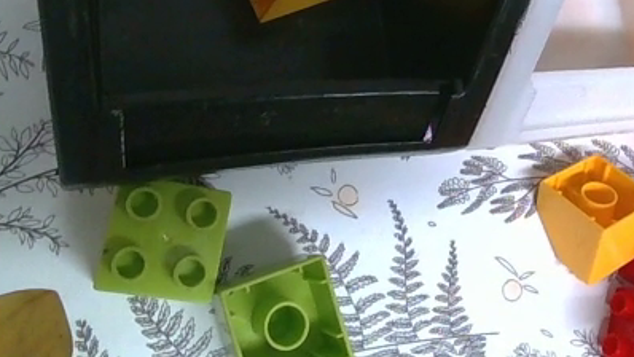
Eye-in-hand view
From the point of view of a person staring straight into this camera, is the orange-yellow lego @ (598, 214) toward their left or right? left
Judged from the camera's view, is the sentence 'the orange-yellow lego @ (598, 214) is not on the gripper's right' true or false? false
